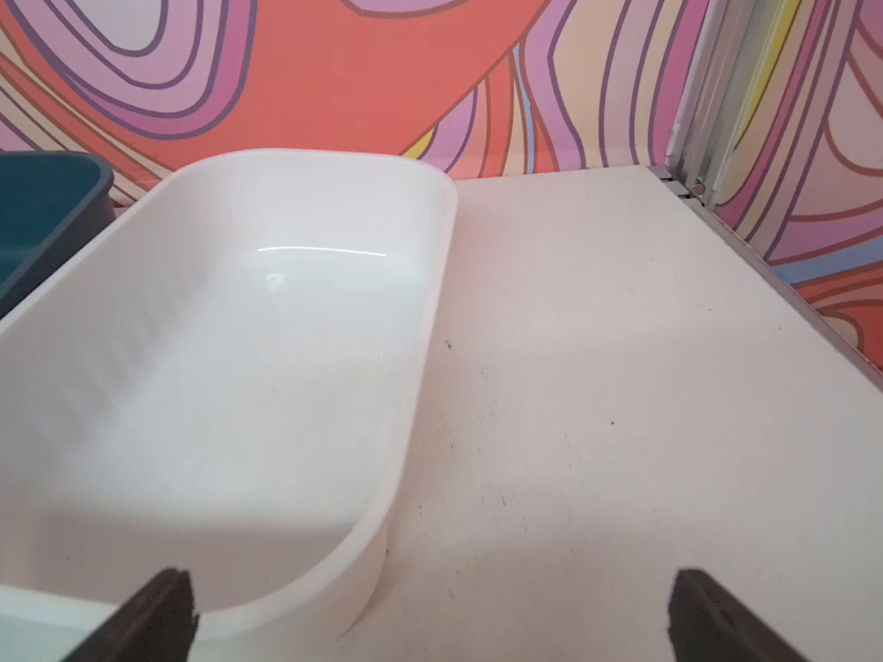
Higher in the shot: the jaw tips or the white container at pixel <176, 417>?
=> In the shot, the white container at pixel <176, 417> appears higher than the jaw tips.
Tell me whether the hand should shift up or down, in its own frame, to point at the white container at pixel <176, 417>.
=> Move down.
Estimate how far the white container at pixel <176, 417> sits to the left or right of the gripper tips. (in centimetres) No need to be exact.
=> It's 11 cm to the left.
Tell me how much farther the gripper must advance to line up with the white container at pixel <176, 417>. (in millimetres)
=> Estimated 129 mm.
